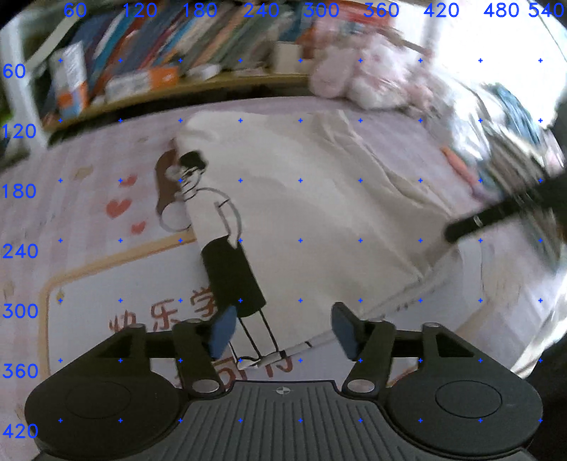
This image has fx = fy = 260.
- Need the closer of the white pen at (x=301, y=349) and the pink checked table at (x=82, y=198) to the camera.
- the white pen
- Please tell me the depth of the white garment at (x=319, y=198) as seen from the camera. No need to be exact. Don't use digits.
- twenty-eight centimetres
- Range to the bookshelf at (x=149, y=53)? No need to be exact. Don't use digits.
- thirty-seven centimetres
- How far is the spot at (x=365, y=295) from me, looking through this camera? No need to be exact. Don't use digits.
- twenty-two centimetres
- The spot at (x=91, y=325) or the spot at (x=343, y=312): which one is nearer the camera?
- the spot at (x=343, y=312)
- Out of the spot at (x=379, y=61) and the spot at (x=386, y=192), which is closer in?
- the spot at (x=386, y=192)
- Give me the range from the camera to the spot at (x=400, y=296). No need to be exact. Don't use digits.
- twenty-two centimetres
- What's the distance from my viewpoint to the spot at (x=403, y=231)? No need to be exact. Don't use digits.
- twenty-five centimetres
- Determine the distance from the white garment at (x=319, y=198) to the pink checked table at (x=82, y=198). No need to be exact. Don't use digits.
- twenty-nine centimetres
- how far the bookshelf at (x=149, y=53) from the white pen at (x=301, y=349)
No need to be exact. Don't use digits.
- fifty-seven centimetres
